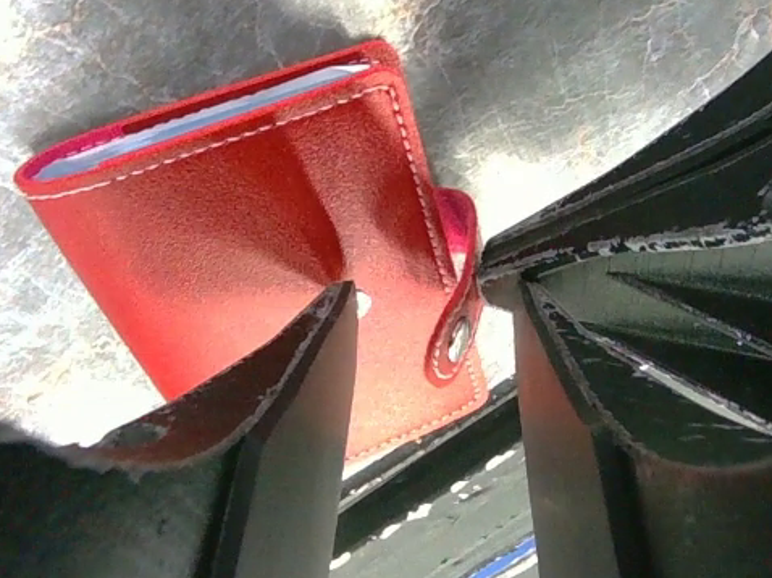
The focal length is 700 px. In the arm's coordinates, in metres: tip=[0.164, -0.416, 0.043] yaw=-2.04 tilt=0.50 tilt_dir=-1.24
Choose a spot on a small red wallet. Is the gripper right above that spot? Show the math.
Small red wallet: at (244, 197)
Going straight down, the gripper lands at: (416, 268)
Offset right in the image ≈ -0.034 m
Offset up in the image ≈ 0.025 m
Image right, in the arm's axes = (cos(yaw), sin(yaw)) = (cos(-2.04), sin(-2.04)) = (-0.452, -0.892)
Image up, in the arm's axes = (-sin(yaw), cos(yaw)) = (0.892, -0.452)
Move = offset right × image right + offset up × image up = -0.034 × (-0.452, -0.892) + 0.025 × (0.892, -0.452) = (0.038, 0.019) m
Target = tip + move = (0.164, -0.416) + (0.038, 0.019) = (0.202, -0.397) m
Distance to move = √(0.038² + 0.019²) = 0.042 m
Lined up (within 0.02 m)? 0.042 ≥ 0.02, so no
